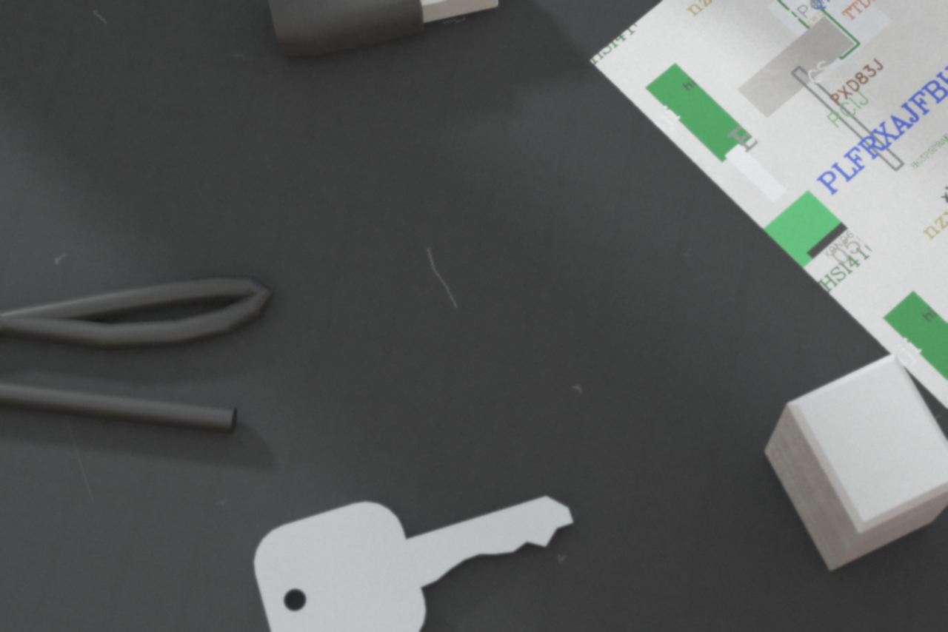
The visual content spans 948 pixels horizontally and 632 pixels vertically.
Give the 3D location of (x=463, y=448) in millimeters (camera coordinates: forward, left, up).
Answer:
(328, 2, -24)

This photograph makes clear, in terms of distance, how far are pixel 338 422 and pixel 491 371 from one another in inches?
1.14

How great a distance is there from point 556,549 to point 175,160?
0.340ft

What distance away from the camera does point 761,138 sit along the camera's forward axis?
0.347 meters

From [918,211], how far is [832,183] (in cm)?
1.7

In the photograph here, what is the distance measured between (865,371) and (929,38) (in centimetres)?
8.6

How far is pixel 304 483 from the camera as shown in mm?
326

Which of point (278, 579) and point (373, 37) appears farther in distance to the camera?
point (373, 37)

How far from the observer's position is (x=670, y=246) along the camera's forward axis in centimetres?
34.0

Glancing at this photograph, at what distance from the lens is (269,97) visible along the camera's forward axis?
35.2cm

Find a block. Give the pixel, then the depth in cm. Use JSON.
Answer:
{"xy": [861, 461], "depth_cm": 29.3}

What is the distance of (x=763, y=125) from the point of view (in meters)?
0.348

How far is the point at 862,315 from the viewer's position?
0.334 m

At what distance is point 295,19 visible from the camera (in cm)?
34.4

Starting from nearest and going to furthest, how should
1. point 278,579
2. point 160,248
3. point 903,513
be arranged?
point 903,513, point 278,579, point 160,248

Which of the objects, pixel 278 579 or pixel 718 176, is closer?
pixel 278 579

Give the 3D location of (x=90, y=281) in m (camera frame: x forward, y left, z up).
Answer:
(0.340, 0.071, 0.006)

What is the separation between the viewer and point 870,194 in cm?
34.2
